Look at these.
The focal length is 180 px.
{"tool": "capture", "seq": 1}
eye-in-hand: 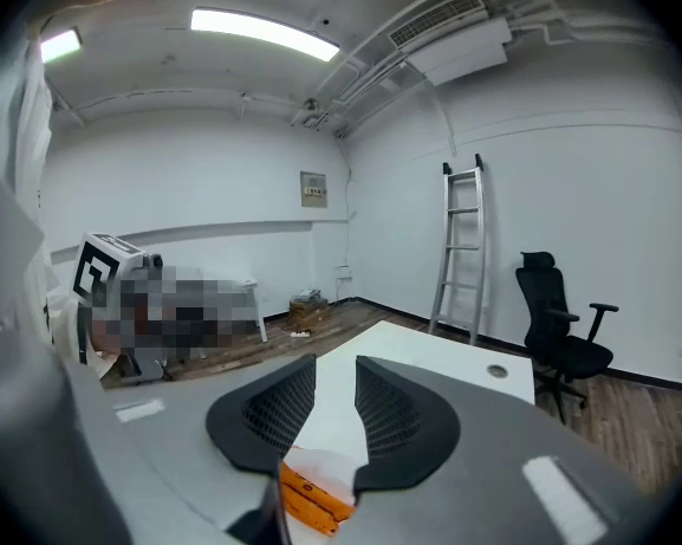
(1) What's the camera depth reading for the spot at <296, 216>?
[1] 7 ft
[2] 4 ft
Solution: 1
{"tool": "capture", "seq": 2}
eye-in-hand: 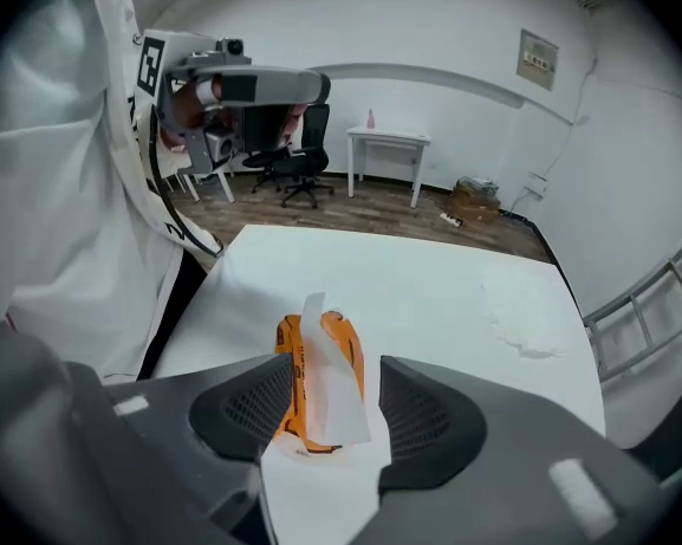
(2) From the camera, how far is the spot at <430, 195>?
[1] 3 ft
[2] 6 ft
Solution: 2
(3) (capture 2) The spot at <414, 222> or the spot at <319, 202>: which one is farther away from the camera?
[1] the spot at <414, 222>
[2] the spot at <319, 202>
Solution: 2
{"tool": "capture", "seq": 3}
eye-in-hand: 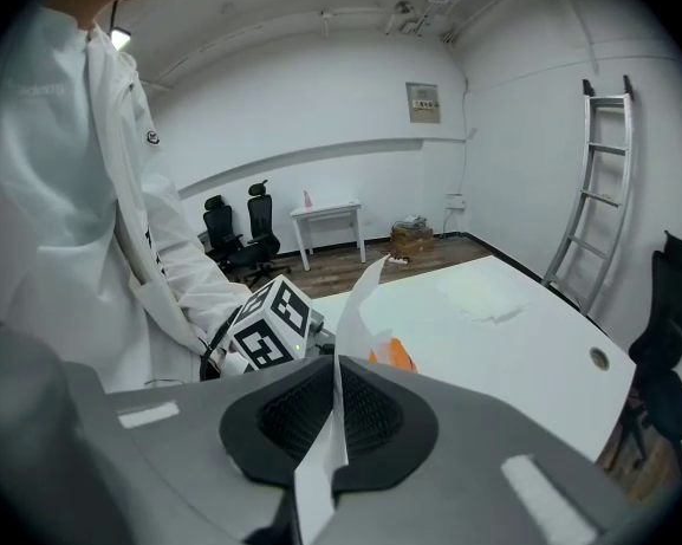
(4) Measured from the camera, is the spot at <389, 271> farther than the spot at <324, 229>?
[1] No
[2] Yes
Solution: 1
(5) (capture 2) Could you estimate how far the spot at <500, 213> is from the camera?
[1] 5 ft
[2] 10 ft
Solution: 1
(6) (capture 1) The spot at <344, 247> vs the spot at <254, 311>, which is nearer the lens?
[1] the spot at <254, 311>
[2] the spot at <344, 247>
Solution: 1
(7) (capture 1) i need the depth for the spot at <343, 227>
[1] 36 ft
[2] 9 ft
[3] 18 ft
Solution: 2
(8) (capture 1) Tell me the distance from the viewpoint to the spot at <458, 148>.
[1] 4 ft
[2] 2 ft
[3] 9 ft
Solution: 1
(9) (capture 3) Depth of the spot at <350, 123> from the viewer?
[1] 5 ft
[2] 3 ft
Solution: 1
